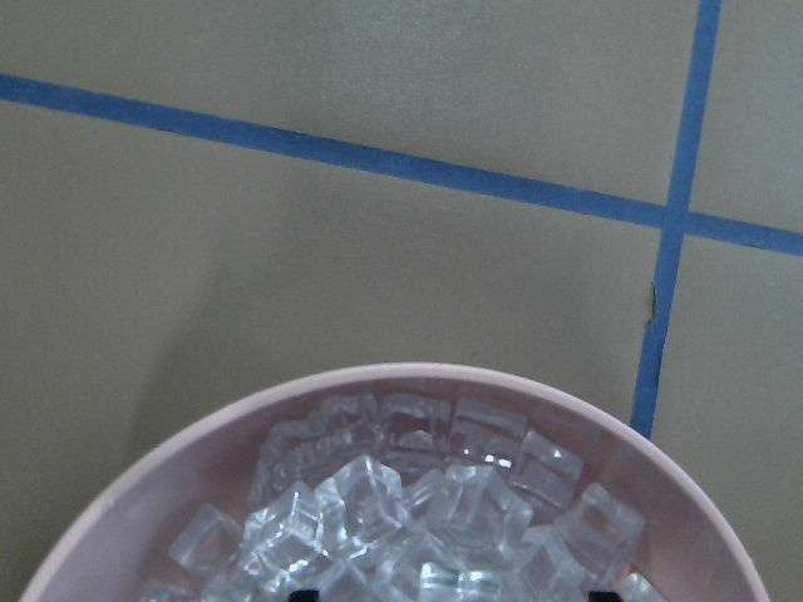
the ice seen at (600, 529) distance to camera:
18.7 centimeters
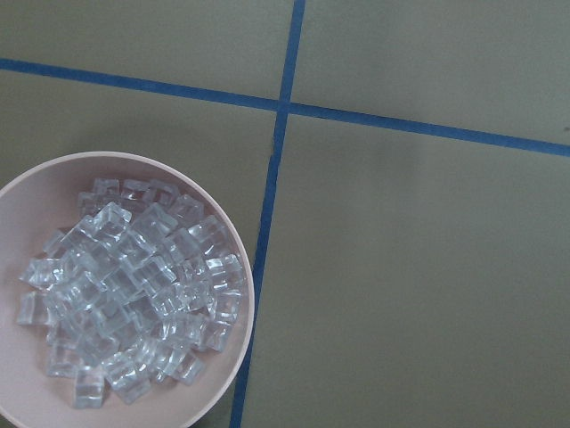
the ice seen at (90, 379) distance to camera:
31.6 centimeters
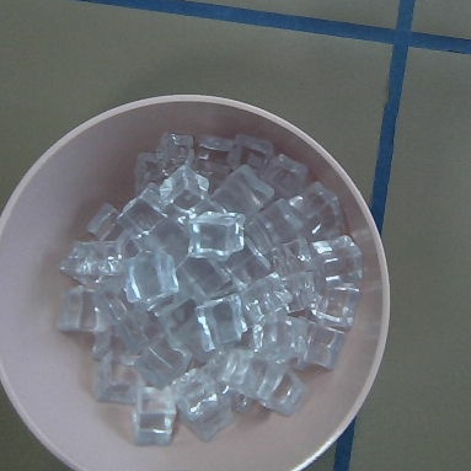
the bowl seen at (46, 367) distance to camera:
31.2 centimeters
